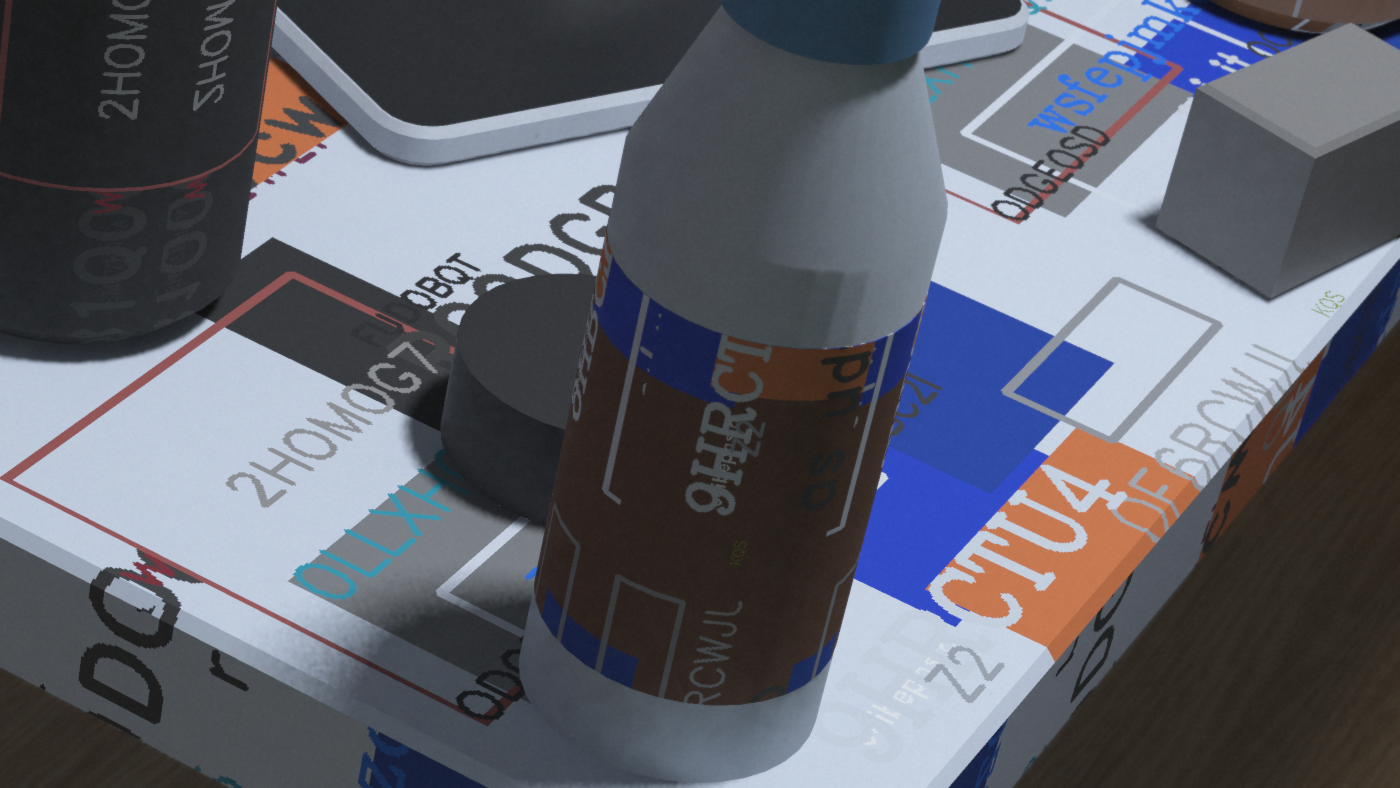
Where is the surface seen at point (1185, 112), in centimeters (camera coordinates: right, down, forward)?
(9.7, -5.6, 78.8)

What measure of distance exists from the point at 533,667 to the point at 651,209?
8.6cm

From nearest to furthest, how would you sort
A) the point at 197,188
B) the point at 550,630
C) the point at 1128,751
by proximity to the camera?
the point at 550,630, the point at 197,188, the point at 1128,751

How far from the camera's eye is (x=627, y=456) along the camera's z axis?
562 mm

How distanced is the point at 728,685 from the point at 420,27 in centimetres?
20.6

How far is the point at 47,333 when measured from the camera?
0.643 m

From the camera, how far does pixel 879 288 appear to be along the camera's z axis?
0.544 m

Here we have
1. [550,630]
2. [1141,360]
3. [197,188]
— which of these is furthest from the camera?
[1141,360]

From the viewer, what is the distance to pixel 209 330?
66.2 cm

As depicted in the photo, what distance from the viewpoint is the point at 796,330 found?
0.543 metres

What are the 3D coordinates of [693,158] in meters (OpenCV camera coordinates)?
(-0.001, -0.032, 0.539)

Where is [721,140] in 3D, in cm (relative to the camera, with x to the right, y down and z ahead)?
(0.3, -3.4, 53.6)

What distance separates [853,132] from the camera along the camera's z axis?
0.534m

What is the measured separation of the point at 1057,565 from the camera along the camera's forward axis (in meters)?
0.652

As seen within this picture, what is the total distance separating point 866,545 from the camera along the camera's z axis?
646mm

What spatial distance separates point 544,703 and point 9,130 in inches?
4.95

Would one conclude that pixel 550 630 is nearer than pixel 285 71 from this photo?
Yes

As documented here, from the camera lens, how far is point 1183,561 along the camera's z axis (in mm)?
694

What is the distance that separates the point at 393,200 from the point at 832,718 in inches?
5.91

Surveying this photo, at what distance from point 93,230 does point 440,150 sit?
9.9cm

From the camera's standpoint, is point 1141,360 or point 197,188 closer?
point 197,188

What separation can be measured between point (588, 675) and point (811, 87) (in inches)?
4.02

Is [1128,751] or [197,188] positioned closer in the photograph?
[197,188]
